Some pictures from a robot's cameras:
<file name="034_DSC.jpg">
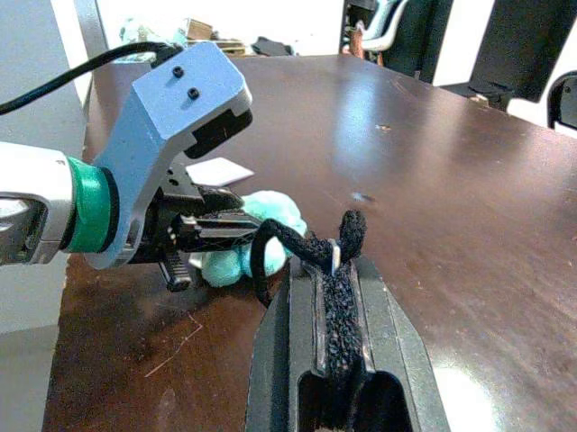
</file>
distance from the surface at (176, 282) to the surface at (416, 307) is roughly 16.0 cm
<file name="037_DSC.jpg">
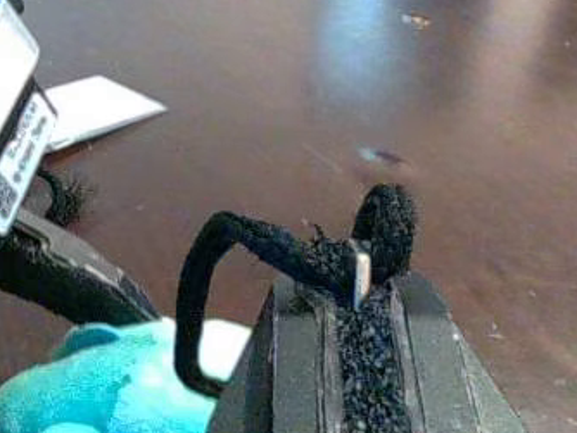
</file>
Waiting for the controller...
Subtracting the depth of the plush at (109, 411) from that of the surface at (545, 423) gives 5.4 cm.
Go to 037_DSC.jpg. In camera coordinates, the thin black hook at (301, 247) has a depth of 8.6 cm.
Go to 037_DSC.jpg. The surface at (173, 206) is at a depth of 31.8 cm.
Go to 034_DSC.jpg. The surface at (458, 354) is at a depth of 21.7 cm.
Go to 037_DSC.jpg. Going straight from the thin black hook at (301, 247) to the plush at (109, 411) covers 11.5 cm.
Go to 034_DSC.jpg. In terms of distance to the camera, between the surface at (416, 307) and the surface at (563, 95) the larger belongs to the surface at (563, 95).
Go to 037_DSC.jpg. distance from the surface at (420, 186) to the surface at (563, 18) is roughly 32.2 cm
